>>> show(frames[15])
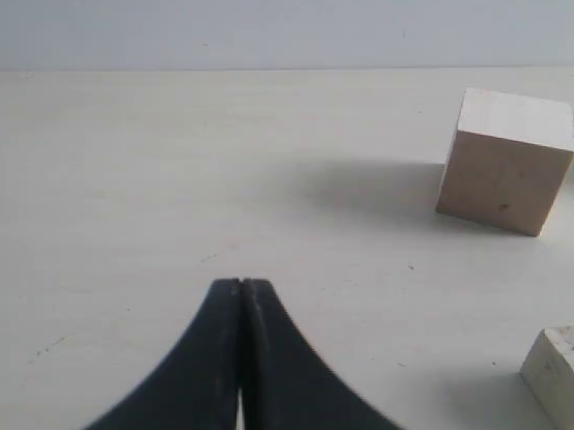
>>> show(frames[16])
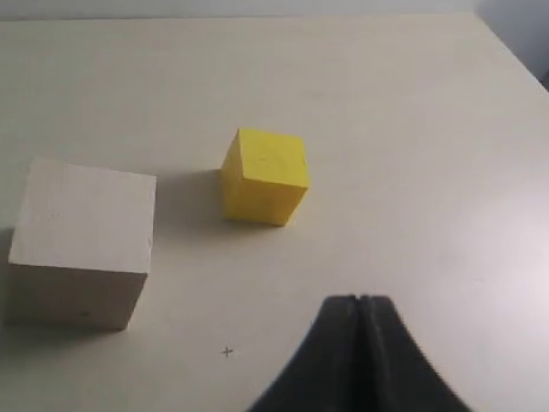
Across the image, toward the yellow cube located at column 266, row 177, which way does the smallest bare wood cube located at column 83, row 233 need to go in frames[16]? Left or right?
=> right
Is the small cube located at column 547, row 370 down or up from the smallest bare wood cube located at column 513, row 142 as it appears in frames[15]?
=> down
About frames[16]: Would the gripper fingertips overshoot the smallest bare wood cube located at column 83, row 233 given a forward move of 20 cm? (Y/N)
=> N
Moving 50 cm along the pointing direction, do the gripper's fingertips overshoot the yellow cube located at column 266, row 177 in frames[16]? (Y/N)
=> Y
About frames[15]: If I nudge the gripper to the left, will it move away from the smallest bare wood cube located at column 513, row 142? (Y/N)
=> Y
